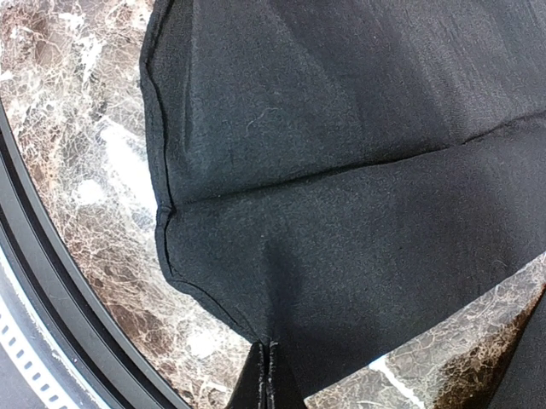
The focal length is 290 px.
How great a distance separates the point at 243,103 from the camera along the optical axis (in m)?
0.140

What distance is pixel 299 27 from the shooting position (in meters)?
0.141

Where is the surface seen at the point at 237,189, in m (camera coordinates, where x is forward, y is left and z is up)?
(0.143, 0.014, 0.008)

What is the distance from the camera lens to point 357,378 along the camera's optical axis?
0.147 meters

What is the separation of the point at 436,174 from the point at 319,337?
0.108m

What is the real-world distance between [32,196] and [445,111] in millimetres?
262

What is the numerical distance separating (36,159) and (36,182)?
15 mm

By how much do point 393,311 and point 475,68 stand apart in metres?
0.160

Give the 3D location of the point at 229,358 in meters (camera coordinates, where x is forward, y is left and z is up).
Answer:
(0.148, 0.020, -0.086)

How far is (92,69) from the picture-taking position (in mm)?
147

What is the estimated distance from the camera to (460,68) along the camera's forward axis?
0.140 metres

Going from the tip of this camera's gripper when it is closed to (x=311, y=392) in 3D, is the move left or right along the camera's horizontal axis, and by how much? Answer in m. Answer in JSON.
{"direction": "right", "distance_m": 0.026}

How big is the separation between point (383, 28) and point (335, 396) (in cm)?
22.2

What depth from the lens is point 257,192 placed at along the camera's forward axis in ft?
0.470

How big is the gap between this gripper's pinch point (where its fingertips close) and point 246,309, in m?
0.050

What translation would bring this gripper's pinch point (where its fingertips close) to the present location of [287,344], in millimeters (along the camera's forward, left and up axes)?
(47, -11, -21)

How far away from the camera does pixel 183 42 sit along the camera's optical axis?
0.461 ft

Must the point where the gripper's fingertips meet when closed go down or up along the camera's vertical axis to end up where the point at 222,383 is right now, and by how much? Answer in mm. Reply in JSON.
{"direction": "down", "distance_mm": 53}

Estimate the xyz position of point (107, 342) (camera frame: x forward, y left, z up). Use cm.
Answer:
(15.0, 9.8, -8.6)

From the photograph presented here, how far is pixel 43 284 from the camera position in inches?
5.89

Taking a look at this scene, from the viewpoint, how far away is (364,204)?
14.2cm

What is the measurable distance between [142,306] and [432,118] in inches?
7.70
